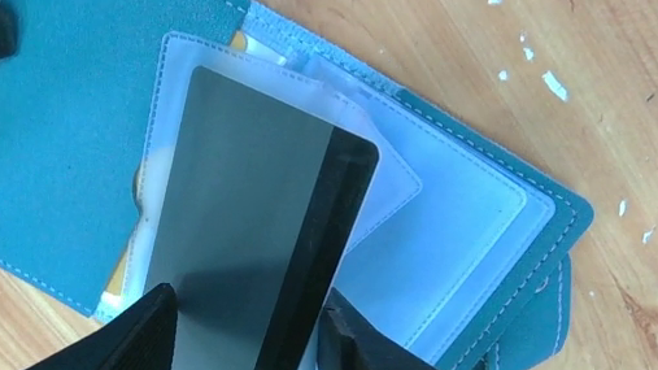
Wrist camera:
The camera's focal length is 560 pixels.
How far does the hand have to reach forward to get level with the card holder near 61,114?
~0.037 m
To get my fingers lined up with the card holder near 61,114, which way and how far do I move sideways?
left: 0.049 m
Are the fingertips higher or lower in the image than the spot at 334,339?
higher
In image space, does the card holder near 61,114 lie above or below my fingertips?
above
